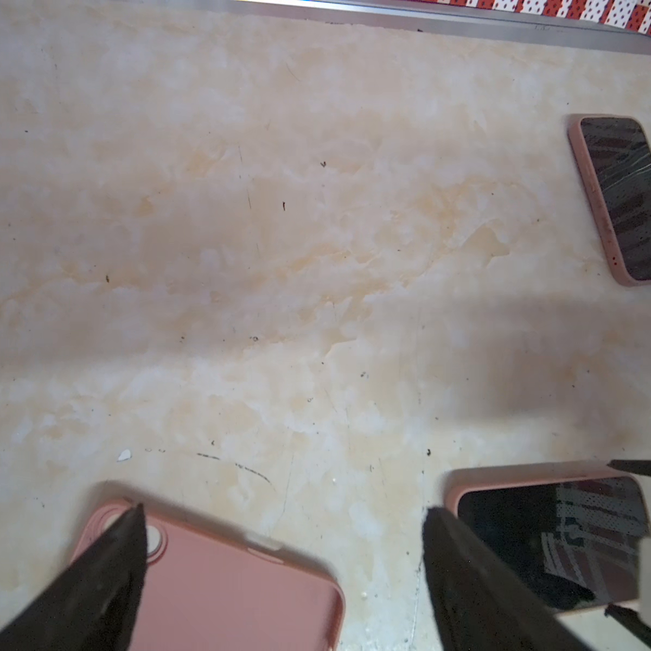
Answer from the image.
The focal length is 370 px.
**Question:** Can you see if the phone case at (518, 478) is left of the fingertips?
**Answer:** No.

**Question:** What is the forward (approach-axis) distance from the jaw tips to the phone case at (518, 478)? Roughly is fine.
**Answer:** 0.12m.

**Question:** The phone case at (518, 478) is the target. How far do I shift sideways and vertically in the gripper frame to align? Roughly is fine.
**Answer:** Right: 0.16m, down: 0.12m.

